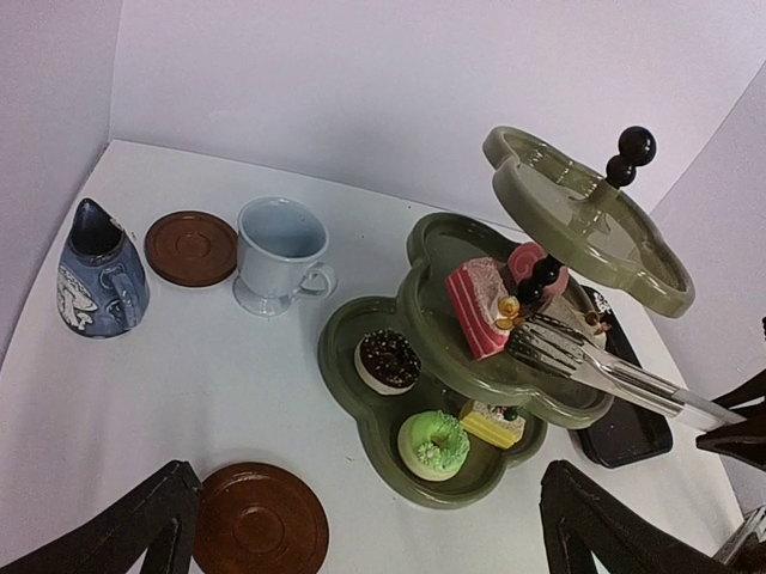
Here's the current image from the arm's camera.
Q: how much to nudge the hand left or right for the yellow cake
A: The left/right displacement of the yellow cake relative to the tool tip is 0.130 m to the right.
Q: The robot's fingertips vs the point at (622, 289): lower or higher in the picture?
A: The robot's fingertips are lower in the picture.
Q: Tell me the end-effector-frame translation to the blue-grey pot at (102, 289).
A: The hand-frame displacement from the fingertips to the blue-grey pot at (102, 289) is 0.219 m to the left, 0.040 m down and 0.190 m forward.
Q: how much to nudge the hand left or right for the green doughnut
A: The left/right displacement of the green doughnut relative to the tool tip is 0.061 m to the right.
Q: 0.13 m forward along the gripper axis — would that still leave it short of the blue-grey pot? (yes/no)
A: yes
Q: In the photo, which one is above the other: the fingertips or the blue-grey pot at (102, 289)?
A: In the photo, the blue-grey pot at (102, 289) is above the fingertips.
